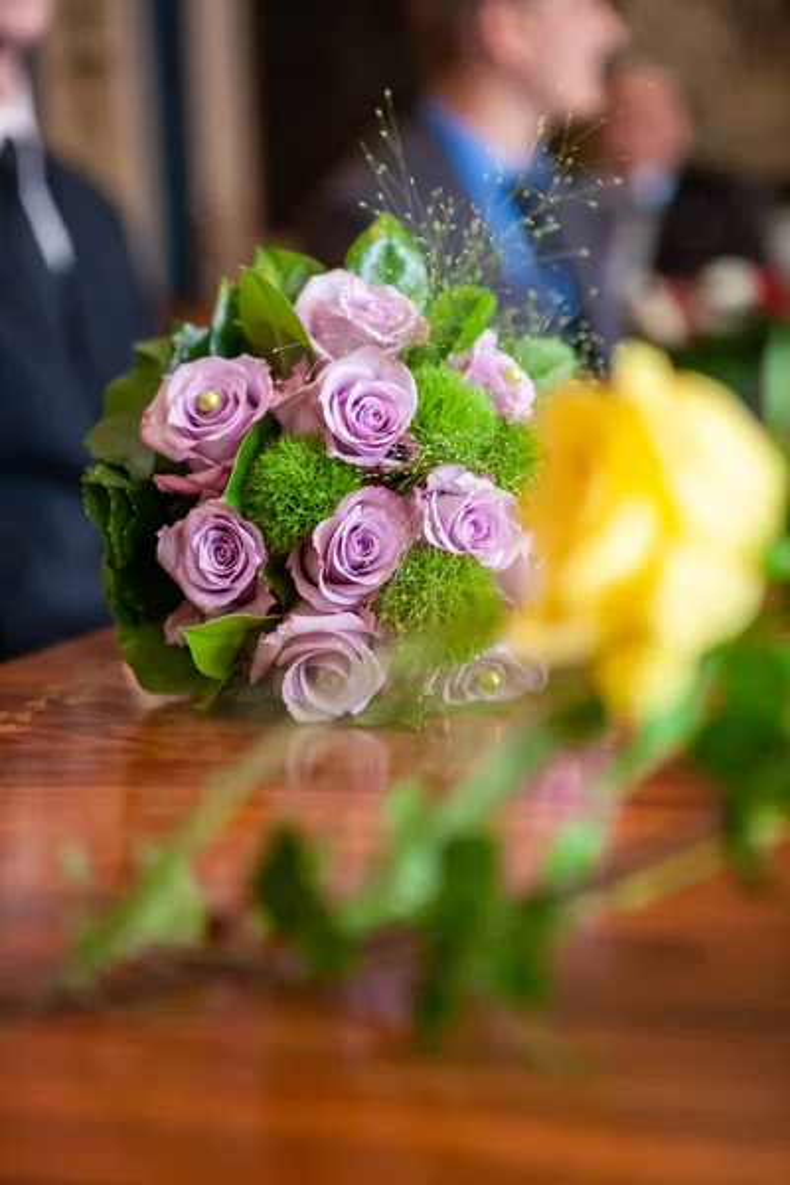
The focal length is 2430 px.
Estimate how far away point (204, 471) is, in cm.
109.5
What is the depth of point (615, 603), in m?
0.710
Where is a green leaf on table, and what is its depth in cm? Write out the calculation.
Pixel: (457, 931)
Opposite edges: (431, 1039), (480, 832)
Size in pixels = √((480 − 431)² + (1039 − 832)²) = 213 px
True size ≈ 6.0 cm
Distance from the camera = focal length × true size / size in pixels = 2430 × 6.0 / 213 = 68.5 cm
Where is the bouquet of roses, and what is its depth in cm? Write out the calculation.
Pixel: (322, 488)
Opposite edges: (192, 694), (449, 283)
Size in pixels = √((449 − 192)² + (694 − 283)²) = 485 px
True size ≈ 21.6 cm
Distance from the camera = focal length × true size / size in pixels = 2430 × 21.6 / 485 = 108.2 cm
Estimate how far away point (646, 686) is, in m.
0.705
